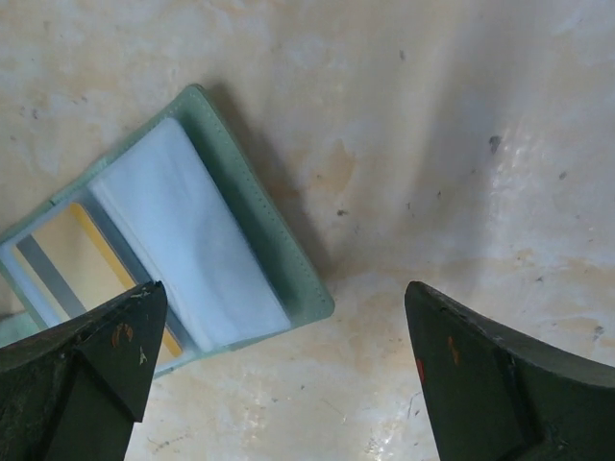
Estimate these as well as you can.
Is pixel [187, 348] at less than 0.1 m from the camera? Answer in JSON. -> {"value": false}
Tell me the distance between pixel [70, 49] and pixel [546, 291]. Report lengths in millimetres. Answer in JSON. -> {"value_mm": 214}
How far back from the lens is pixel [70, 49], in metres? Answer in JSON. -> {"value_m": 0.169}
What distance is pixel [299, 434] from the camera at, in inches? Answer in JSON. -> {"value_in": 8.3}
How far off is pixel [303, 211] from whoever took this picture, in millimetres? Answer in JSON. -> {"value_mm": 170}
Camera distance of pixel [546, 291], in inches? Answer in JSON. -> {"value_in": 6.3}
